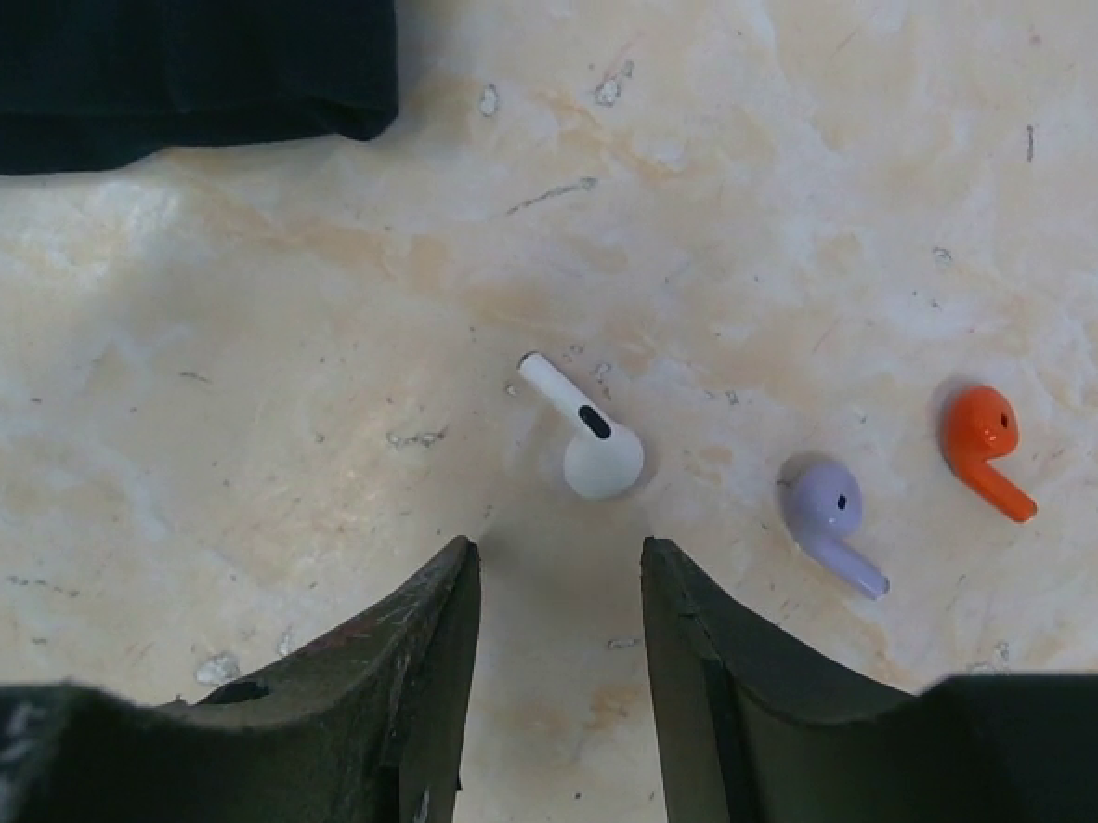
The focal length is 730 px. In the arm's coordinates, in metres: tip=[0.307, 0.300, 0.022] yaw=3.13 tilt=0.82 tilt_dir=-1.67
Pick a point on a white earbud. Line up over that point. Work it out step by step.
White earbud: pixel (606, 454)
Where the gripper would land: (562, 545)
Offset right in the image ≈ 0.009 m
Offset up in the image ≈ 0.019 m
Image right, in the arm's axes = (cos(yaw), sin(yaw)) = (cos(3.13), sin(3.13)) = (-1.000, 0.012)
Image up, in the arm's axes = (-sin(yaw), cos(yaw)) = (-0.012, -1.000)
Move = offset right * image right + offset up * image up = 0.009 * (-1.000, 0.012) + 0.019 * (-0.012, -1.000) = (-0.009, -0.019) m
Goal = tip + move = (0.307, 0.300) + (-0.009, -0.019) = (0.298, 0.281) m
Length of the move = sqrt((-0.009)^2 + (-0.019)^2) = 0.021 m
Already lined up (within 0.02 m)? 0.021 >= 0.02, so no
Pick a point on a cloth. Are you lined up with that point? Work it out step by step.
Cloth: pixel (97, 82)
Where the gripper would land: (562, 545)
Offset right in the image ≈ -0.077 m
Offset up in the image ≈ 0.080 m
Image right, in the arm's axes = (cos(yaw), sin(yaw)) = (cos(3.13), sin(3.13)) = (-1.000, 0.012)
Image up, in the arm's axes = (-sin(yaw), cos(yaw)) = (-0.012, -1.000)
Move = offset right * image right + offset up * image up = -0.077 * (-1.000, 0.012) + 0.080 * (-0.012, -1.000) = (0.076, -0.081) m
Goal = tip + move = (0.307, 0.300) + (0.076, -0.081) = (0.383, 0.219) m
Length of the move = sqrt(0.076^2 + (-0.081)^2) = 0.111 m
Lined up (within 0.02 m)? 0.111 >= 0.02, so no
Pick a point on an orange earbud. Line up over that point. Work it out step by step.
Orange earbud: pixel (978, 422)
Where the gripper would land: (562, 545)
Offset right in the image ≈ 0.085 m
Offset up in the image ≈ 0.026 m
Image right, in the arm's axes = (cos(yaw), sin(yaw)) = (cos(3.13), sin(3.13)) = (-1.000, 0.012)
Image up, in the arm's axes = (-sin(yaw), cos(yaw)) = (-0.012, -1.000)
Move = offset right * image right + offset up * image up = 0.085 * (-1.000, 0.012) + 0.026 * (-0.012, -1.000) = (-0.085, -0.025) m
Goal = tip + move = (0.307, 0.300) + (-0.085, -0.025) = (0.222, 0.275) m
Length of the move = sqrt((-0.085)^2 + (-0.025)^2) = 0.089 m
Already lined up (within 0.02 m)? 0.089 >= 0.02, so no
